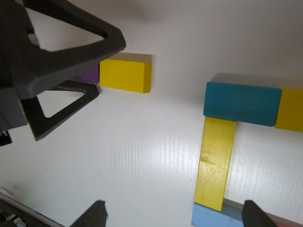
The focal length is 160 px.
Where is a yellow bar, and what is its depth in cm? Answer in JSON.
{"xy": [214, 163], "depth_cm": 15.9}
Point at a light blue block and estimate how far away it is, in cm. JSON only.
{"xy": [216, 222], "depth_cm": 16.5}
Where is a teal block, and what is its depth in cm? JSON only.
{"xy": [240, 103], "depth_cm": 13.8}
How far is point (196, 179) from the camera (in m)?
0.179
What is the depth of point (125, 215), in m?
0.226
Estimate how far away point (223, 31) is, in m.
0.145
